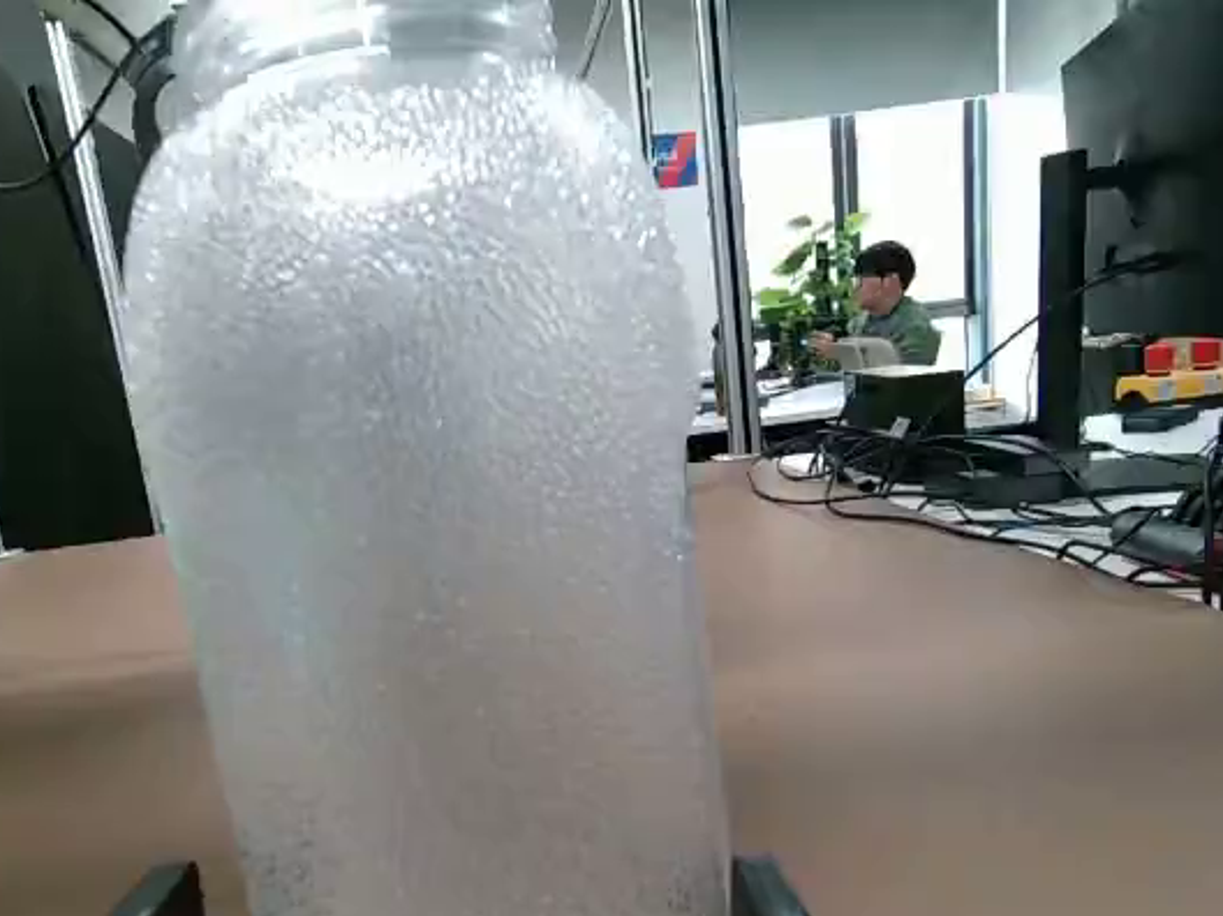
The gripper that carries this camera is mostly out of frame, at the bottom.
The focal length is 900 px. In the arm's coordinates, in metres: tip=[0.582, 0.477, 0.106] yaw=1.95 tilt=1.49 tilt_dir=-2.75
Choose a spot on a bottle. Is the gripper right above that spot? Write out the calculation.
Bottle: at (414, 387)
Spot straight below the gripper: below the image
Gap right in the image ≈ 0.004 m
Gap up in the image ≈ -0.024 m, after correcting for the viewing angle (in raw pixels, the point is above the landing spot)
Image right, in the arm's axes = (cos(yaw), sin(yaw)) = (cos(1.95), sin(1.95)) = (-0.370, 0.929)
Image up, in the arm's axes = (-sin(yaw), cos(yaw)) = (-0.929, -0.370)
Move = gap right × image right + gap up × image up = 0.004 × (-0.370, 0.929) + (-0.024) × (-0.929, -0.370) = (0.021, 0.013) m
New position = tip + move = (0.582, 0.477) + (0.021, 0.013) = (0.603, 0.490) m
Distance to move = √(0.021² + 0.013²) = 0.025 m
Lined up (within 0.02 m)? 0.025 ≥ 0.02, so no
